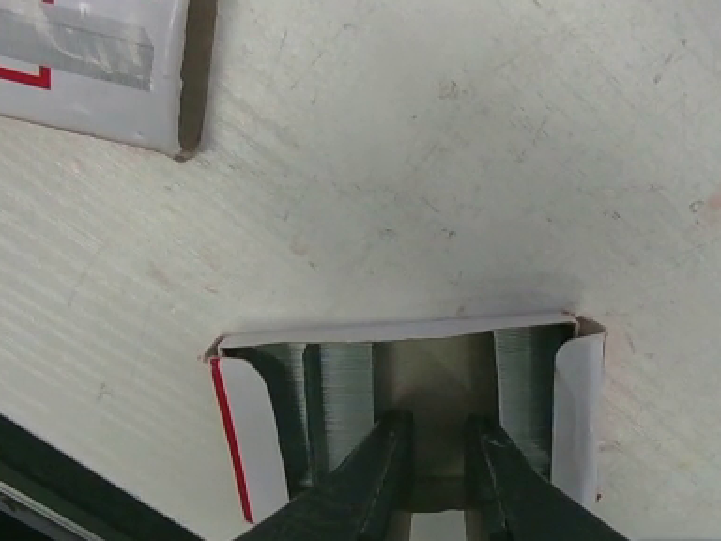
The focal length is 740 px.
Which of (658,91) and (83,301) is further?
(83,301)

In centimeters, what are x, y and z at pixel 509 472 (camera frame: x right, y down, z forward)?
(2.2, 2.9, 10.4)

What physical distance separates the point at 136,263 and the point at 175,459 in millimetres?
43

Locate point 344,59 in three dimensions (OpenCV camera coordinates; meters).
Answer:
(-0.002, -0.035, 0.127)

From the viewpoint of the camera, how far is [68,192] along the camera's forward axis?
0.455ft

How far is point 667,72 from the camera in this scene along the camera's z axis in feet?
0.400

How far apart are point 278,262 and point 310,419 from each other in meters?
0.032

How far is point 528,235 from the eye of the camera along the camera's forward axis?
13.4 centimetres

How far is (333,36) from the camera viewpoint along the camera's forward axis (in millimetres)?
126

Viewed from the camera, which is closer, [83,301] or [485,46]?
[485,46]

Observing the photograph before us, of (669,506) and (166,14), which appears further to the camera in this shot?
(669,506)

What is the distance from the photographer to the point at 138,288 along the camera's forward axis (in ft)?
0.472

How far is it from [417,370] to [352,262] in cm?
2.5

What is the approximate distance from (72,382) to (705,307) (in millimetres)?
125

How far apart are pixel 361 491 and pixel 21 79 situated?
0.264 ft

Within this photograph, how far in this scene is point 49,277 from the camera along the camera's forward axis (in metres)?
0.145

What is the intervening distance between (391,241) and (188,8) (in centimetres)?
5.0

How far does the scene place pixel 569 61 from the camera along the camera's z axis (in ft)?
0.404

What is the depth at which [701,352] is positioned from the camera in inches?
5.43

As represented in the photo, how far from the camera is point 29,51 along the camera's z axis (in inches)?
4.70

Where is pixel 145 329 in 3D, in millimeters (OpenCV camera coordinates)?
(-41, 12, 147)
